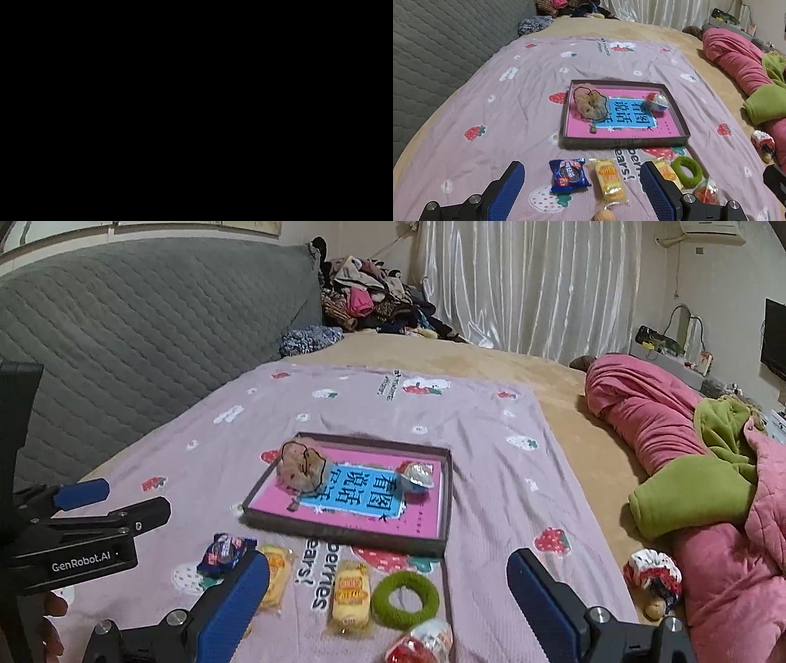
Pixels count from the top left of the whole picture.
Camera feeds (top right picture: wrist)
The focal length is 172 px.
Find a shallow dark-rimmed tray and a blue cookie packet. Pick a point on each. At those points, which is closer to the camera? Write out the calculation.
Shallow dark-rimmed tray: pixel (626, 142), depth ≈ 36.4 cm
Blue cookie packet: pixel (569, 176), depth ≈ 29.5 cm
Comparison: 29.5 < 36.4
Closer to the camera: blue cookie packet
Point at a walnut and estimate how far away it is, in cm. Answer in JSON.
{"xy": [604, 219], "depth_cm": 23.7}
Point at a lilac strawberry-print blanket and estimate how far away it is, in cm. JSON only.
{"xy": [481, 121], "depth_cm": 40.8}
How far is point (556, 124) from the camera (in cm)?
42.4
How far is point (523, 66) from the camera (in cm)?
63.8
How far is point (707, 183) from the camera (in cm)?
24.0
